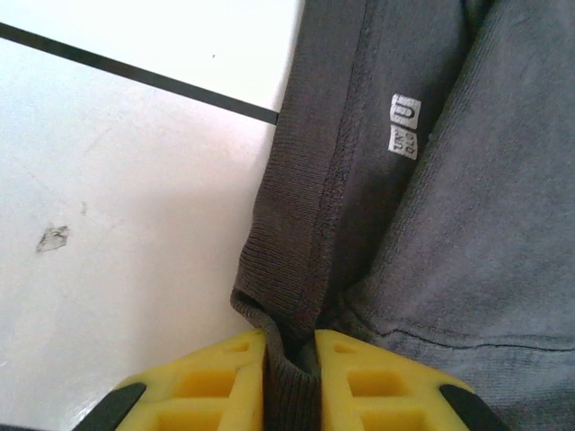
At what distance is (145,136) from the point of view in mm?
99

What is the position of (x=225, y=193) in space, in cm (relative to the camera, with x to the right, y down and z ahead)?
(-1.7, -0.7, 10.2)

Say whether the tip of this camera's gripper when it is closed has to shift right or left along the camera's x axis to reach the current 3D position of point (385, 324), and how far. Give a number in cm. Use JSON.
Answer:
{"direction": "right", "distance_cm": 2.9}

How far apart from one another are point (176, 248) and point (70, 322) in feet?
0.110

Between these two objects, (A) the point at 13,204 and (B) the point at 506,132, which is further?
(B) the point at 506,132

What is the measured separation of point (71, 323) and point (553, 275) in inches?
6.00

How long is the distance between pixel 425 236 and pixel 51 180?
0.353 feet

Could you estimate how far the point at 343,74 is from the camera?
10.9 centimetres

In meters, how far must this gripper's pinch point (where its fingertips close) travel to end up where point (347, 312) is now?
0.021

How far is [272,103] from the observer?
10.6cm

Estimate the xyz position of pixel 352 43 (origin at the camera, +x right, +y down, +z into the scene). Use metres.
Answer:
(0.021, -0.054, 0.110)

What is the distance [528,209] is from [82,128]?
0.466ft

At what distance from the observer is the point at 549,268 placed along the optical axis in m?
0.121

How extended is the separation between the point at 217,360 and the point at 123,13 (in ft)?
0.317

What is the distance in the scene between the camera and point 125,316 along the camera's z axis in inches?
3.78

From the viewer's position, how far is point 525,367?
0.122m

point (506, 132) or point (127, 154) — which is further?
point (506, 132)

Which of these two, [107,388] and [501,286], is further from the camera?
[501,286]

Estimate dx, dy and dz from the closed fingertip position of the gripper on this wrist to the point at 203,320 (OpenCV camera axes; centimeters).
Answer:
(-2.4, -0.5, 0.6)

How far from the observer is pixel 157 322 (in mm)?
97

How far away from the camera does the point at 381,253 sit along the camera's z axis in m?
0.106

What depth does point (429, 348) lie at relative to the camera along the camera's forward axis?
11.1 cm

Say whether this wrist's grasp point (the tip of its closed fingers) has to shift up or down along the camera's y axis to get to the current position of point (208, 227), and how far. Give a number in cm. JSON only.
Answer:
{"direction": "up", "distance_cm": 3.1}

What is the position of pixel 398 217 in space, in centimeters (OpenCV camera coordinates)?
(3.4, 0.0, 10.7)

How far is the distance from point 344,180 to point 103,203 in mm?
68
